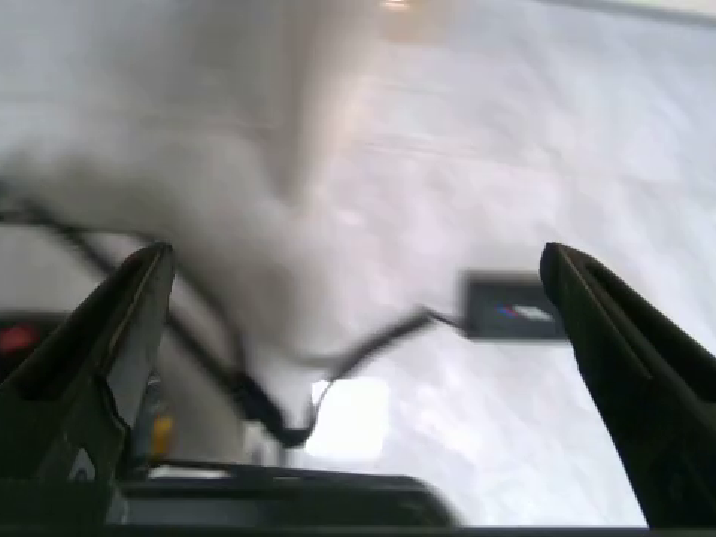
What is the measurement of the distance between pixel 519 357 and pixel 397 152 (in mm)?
394

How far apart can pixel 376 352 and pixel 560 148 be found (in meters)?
0.463

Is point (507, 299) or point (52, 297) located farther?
point (507, 299)

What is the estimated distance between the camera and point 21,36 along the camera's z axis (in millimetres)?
705

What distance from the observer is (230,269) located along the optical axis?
0.760 metres

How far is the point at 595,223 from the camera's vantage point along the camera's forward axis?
34.06 inches

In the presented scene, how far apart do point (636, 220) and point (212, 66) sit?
0.753 meters

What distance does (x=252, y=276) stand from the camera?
766 mm

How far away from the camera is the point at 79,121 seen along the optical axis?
72.0 centimetres

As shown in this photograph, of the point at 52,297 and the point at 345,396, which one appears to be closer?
the point at 52,297

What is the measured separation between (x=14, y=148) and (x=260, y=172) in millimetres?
372

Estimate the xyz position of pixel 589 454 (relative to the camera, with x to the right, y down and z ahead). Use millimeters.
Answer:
(396, 320, 868)

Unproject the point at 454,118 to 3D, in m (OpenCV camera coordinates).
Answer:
(0.155, -0.245, 0.813)

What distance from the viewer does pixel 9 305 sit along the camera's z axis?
491 mm

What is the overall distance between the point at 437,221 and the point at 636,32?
19.11 inches

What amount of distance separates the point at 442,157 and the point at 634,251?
0.375 m

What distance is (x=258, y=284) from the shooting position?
2.518ft

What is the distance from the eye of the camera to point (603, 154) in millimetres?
865

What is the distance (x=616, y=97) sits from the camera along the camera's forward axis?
87.0cm

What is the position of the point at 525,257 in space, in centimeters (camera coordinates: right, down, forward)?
(27.9, -1.9, 84.2)
